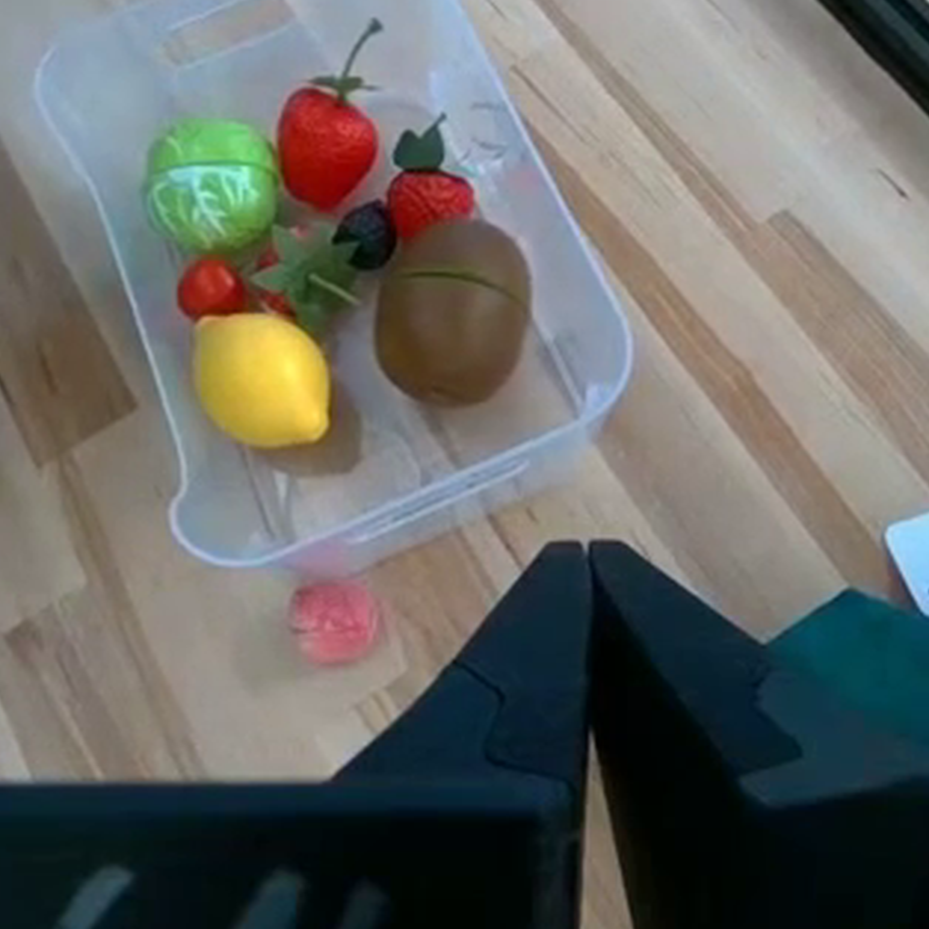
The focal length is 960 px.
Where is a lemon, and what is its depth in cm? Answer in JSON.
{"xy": [264, 377], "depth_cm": 32.3}
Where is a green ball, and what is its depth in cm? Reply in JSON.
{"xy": [211, 184], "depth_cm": 35.2}
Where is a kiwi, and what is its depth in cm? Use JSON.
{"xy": [448, 306], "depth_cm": 31.6}
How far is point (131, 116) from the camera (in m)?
0.415
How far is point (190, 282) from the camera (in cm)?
35.4
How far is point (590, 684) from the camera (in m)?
0.076
